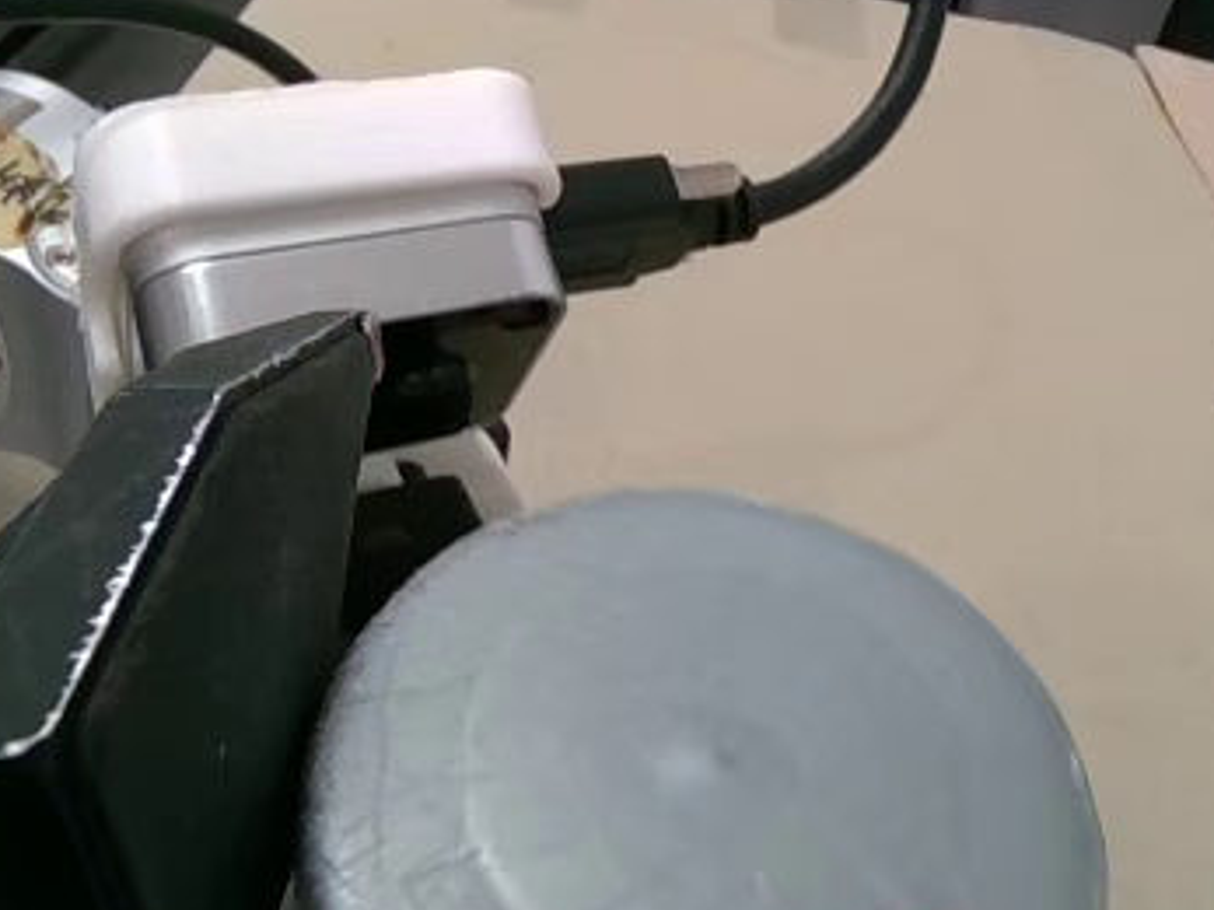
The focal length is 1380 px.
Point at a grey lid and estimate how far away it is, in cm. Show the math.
Pixel: (701, 764)
Edges: (331, 702), (1101, 828)
Size in pixels = sqrt((1101 - 331)**2 + (828 - 702)**2) = 780 px
Physical size ~ 4.4 cm
Distance = focal length * physical size / size in pixels = 1380 * 4.4 / 780 = 7.8 cm
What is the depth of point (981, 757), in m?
0.079
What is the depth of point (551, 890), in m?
0.067
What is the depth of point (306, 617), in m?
0.075
